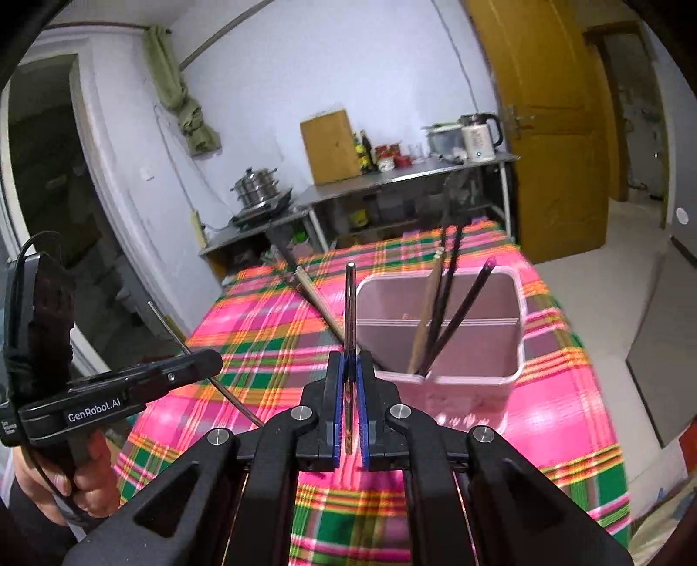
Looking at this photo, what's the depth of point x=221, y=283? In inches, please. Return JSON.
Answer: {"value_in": 62.4}
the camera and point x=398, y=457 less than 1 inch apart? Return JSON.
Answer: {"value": false}
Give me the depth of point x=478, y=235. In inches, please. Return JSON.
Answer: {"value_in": 21.3}
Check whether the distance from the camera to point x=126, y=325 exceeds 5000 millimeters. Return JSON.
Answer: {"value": false}
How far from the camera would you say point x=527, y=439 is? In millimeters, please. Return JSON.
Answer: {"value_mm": 189}
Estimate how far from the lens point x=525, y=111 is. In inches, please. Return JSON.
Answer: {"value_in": 35.8}
